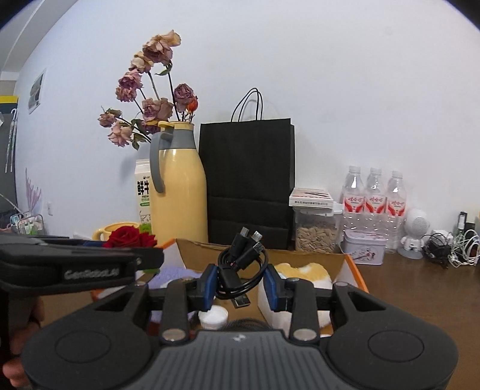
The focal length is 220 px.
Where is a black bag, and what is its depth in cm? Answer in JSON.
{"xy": [247, 159], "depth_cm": 53.6}
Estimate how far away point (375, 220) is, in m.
0.51
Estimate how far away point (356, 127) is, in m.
0.52
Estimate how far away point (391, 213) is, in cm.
48.6
